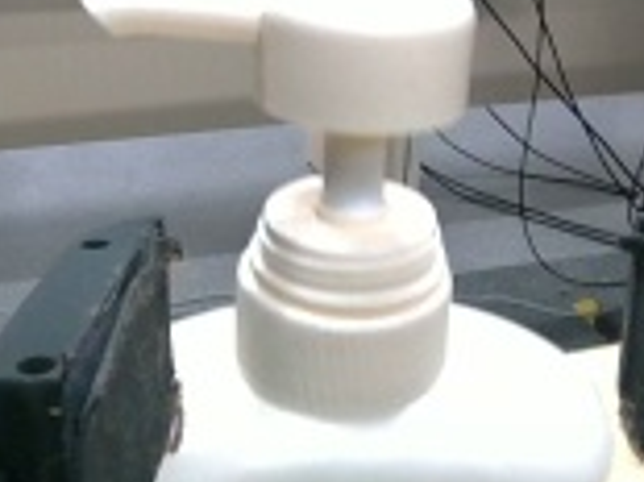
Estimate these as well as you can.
Depth reading at point [533, 159]? Measure in metres. Leave out the unit.

2.04

From this vantage point, how far off is point [322, 446]? Measure in metres. Leave out the unit.

0.14

Any idea how far point [110, 89] is from point [533, 159]? Measure in metres. Leave out the unit.

1.00

distance camera point [263, 180]
Measure in metres. Leave out the unit.

2.17

Check whether point [114, 164] lies at a greater depth than point [110, 89]. (Y/N)

Y

